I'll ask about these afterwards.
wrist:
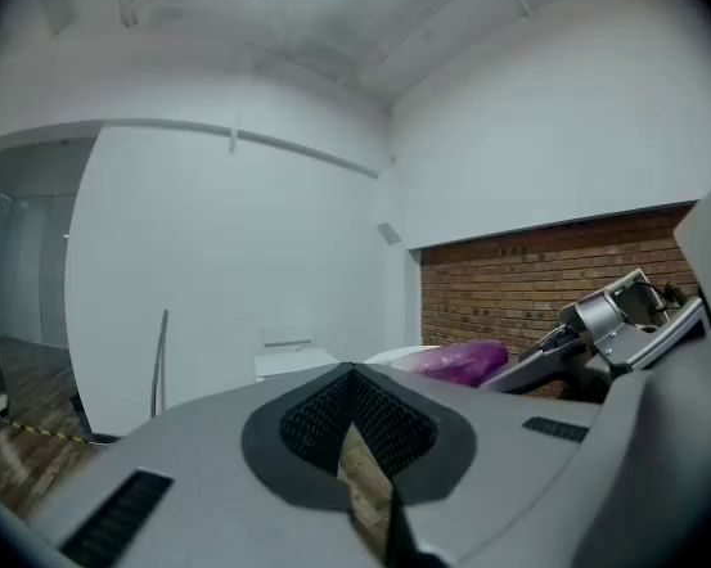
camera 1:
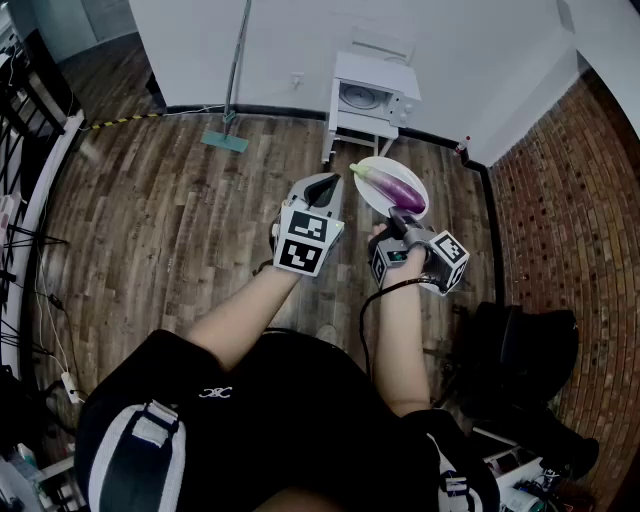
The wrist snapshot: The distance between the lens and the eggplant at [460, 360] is 0.18 m.
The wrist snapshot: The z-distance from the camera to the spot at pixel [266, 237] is 1.13 m.
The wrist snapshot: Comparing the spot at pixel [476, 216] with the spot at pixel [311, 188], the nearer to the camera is the spot at pixel [476, 216].
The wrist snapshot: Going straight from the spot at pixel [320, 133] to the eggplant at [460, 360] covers 1.69 m.
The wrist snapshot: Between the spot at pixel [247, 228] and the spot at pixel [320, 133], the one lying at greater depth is the spot at pixel [320, 133].
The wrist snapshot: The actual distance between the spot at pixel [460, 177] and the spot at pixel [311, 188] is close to 1.08 m.
